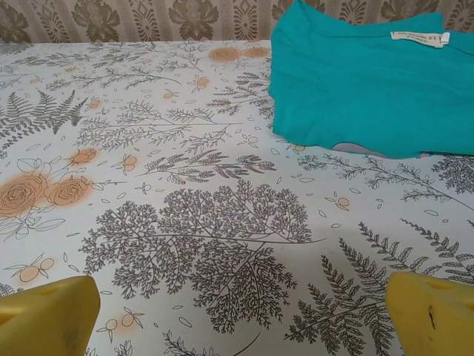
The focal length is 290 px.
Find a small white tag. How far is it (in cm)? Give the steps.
Position in the image: (432, 40)
Edges: (391, 38), (441, 41)
Apparent size = √((441 − 391)² + (41 − 38)²) = 50 px
Actual size ≈ 3.7 cm
Depth = focal length × actual size / apparent size = 290 × 3.7 / 50 = 21.5 cm
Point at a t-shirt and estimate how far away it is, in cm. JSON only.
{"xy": [354, 89], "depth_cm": 22.1}
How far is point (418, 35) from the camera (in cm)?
23.2
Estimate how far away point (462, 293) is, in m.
0.073
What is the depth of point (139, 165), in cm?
24.3
